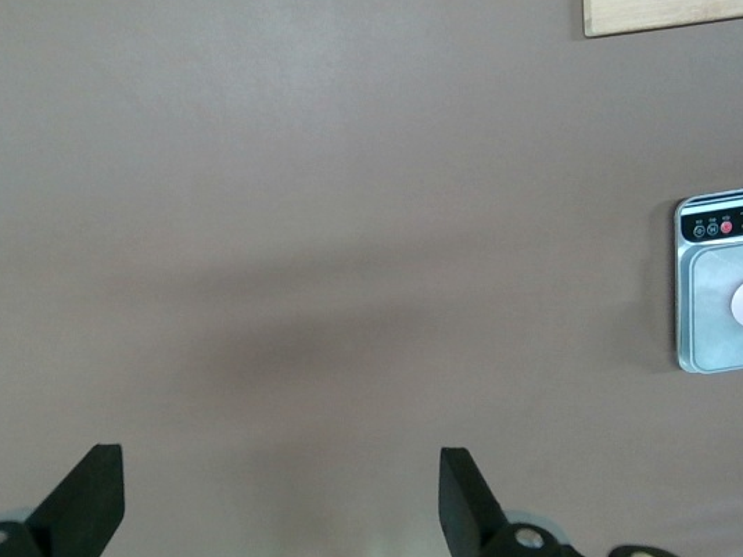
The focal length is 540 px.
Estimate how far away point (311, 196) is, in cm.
56.9
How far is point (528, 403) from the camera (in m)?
0.626
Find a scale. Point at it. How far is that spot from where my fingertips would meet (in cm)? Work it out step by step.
Where the fingertips would meet: at (283, 459), depth ≈ 16.4 cm
Scale: at (715, 223), depth ≈ 56.7 cm
Ahead = object depth - fingertip depth = 56.7 - 16.4 = 40.3 cm
Right of the fingertips ≈ 43.5 cm
Down from the fingertips ≈ -9.8 cm
Total distance = sqrt(ahead^2 + right^2 + down^2) = sqrt(40.3^2 + 43.5^2 + (-9.8)^2) = 60.1 cm
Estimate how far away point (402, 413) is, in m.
0.623
